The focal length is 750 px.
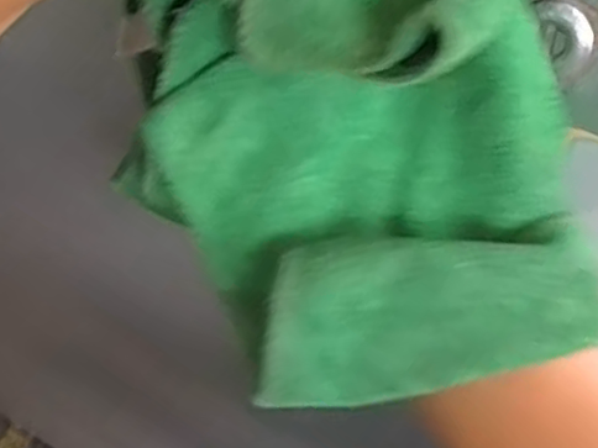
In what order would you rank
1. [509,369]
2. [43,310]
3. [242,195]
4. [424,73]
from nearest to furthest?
[424,73] < [509,369] < [242,195] < [43,310]

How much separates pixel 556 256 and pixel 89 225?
73.9 cm

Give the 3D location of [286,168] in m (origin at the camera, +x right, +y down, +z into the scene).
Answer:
(-0.004, -0.018, 0.239)

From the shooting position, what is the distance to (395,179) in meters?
0.240

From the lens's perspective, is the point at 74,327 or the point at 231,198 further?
the point at 74,327

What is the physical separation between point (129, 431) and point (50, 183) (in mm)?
373

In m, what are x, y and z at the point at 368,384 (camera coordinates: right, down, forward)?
(0.021, 0.047, 0.229)

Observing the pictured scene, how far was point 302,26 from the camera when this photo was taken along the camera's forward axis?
0.710 feet

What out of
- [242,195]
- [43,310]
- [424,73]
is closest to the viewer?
[424,73]

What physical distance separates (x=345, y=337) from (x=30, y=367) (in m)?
0.826

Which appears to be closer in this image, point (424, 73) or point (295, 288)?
point (424, 73)

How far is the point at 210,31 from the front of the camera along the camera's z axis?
0.238 m

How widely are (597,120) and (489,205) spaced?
55mm

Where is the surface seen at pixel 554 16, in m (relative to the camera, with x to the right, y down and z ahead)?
(0.086, -0.070, 0.240)

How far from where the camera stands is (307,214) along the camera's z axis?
0.799 feet

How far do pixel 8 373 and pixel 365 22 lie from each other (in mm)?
868

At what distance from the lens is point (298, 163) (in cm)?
23.9

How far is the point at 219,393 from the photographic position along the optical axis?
3.457ft

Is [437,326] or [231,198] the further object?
[231,198]

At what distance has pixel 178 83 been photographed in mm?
250

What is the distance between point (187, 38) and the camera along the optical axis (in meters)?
0.238

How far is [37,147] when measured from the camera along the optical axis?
79.6 cm

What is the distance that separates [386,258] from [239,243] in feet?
0.174
